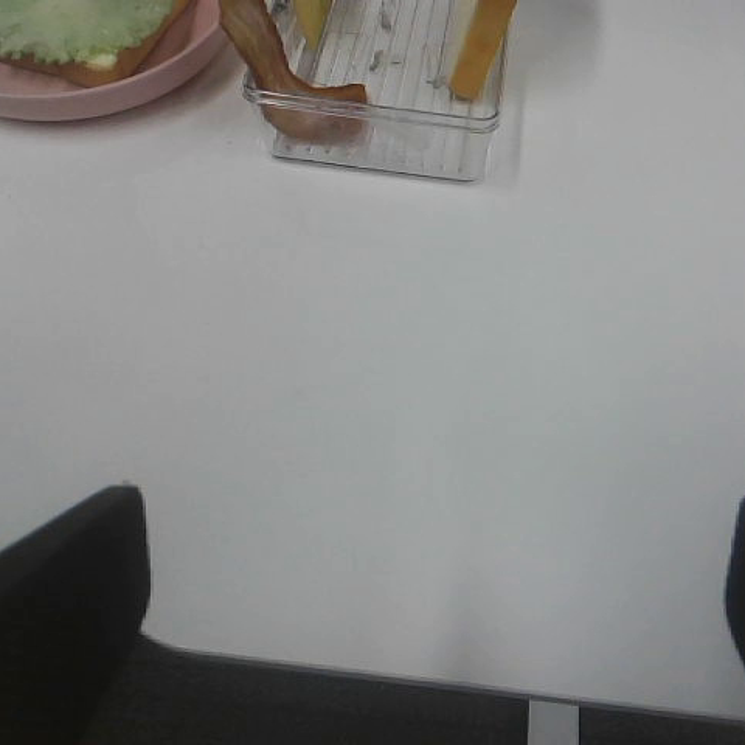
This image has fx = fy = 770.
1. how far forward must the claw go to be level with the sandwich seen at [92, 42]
14.2 inches ahead.
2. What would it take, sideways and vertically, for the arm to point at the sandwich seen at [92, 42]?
Shift 7.3 inches left and 2.9 inches up.
